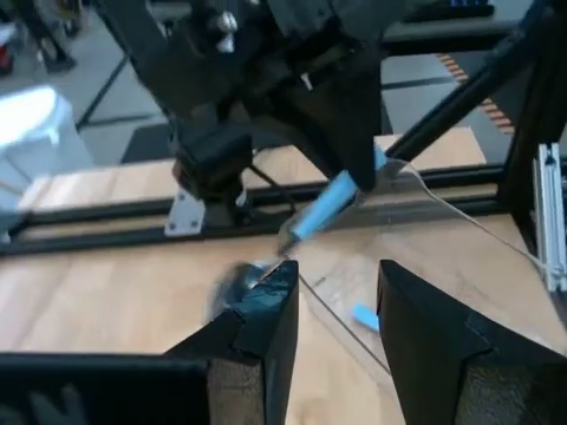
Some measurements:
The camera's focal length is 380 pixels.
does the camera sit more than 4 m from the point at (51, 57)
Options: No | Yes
No
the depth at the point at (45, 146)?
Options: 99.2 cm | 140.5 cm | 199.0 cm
140.5 cm
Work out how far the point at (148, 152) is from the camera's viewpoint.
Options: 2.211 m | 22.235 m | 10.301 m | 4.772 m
2.211 m
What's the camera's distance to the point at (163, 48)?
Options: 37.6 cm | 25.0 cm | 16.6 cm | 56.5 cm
16.6 cm
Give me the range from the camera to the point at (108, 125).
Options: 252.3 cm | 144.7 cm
252.3 cm
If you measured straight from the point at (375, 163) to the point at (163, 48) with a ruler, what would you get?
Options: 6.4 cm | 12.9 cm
12.9 cm
